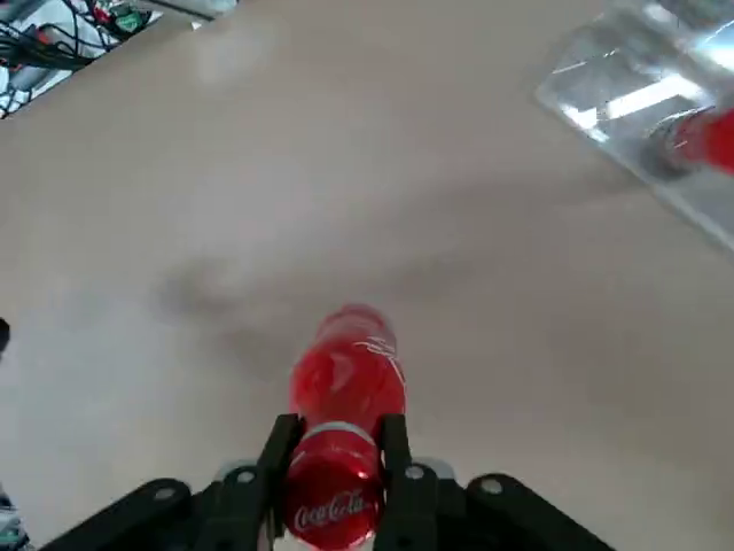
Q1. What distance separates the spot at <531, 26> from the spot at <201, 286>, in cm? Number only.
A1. 57.4

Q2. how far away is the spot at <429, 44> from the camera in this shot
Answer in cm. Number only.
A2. 47.6

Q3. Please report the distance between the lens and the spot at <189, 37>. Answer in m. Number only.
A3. 0.592

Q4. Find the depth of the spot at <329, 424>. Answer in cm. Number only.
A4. 13.0

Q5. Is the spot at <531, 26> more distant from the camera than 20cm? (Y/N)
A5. Y

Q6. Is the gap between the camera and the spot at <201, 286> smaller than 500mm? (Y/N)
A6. N

